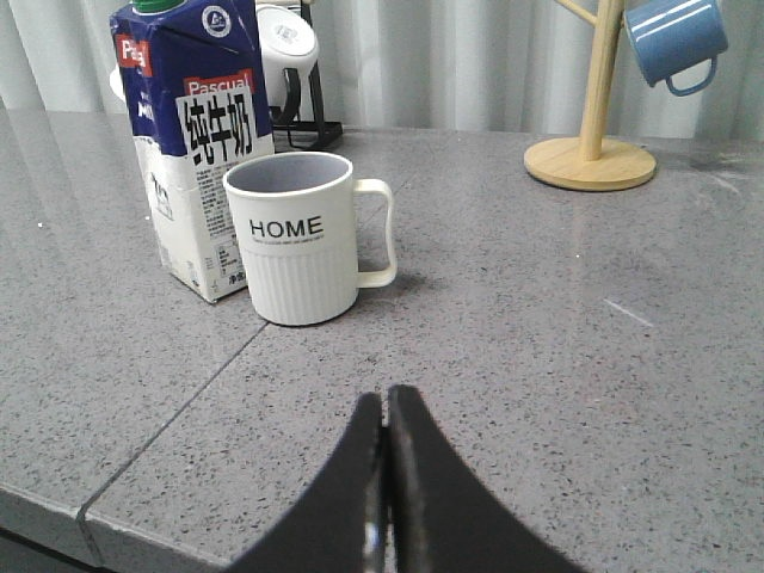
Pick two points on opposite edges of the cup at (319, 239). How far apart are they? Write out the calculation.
True size ≈ 11.4 cm
Edges: (298, 152), (338, 314)
Apparent size = √((338 − 298)² + (314 − 152)²) = 167 px
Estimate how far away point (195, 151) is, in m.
0.373
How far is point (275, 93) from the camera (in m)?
0.644
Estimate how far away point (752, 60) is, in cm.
68.0
